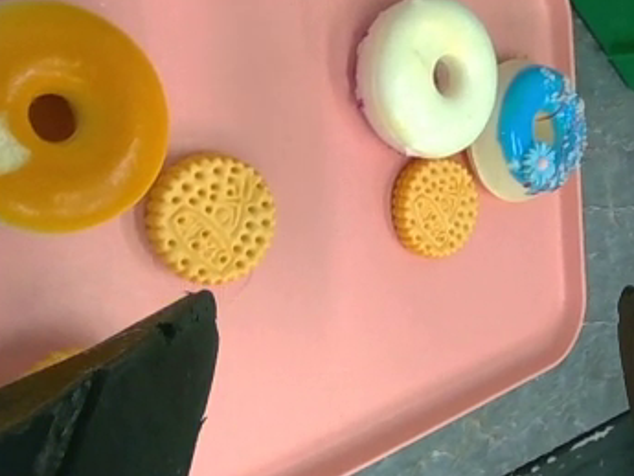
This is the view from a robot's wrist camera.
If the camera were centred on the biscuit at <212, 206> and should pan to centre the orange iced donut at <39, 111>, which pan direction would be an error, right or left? Right
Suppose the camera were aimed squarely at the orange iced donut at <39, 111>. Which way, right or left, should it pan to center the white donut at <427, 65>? Right
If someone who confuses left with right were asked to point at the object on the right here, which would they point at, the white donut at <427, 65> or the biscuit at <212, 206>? The biscuit
